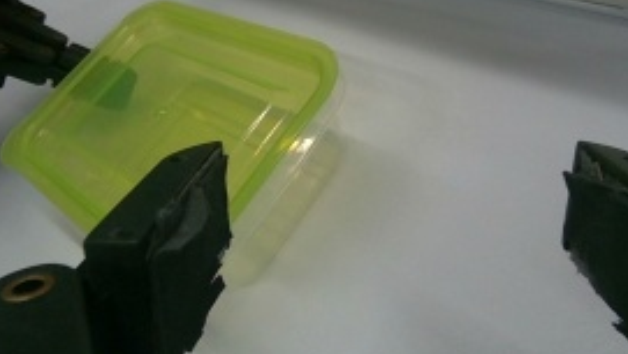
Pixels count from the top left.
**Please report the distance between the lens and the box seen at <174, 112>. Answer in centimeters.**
26.9 cm

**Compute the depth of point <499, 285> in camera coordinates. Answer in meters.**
0.176 m

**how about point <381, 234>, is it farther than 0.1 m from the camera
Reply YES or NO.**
YES

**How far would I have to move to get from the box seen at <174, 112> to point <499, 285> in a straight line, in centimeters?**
18.2 cm

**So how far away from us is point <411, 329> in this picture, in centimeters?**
18.2 cm

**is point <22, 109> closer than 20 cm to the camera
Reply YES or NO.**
NO

